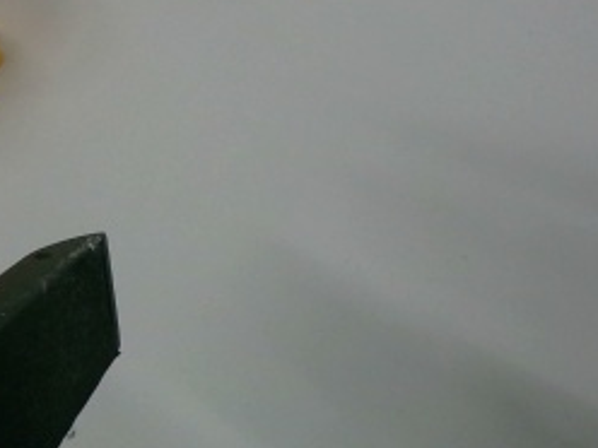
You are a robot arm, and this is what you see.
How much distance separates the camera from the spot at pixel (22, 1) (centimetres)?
27.0 cm
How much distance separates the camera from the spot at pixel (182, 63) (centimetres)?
22.1 cm
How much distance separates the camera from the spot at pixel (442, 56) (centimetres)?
20.0 cm
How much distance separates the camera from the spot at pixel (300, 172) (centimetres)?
17.8 cm
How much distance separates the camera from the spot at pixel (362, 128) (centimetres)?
18.5 cm
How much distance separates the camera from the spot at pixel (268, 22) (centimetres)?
22.8 cm
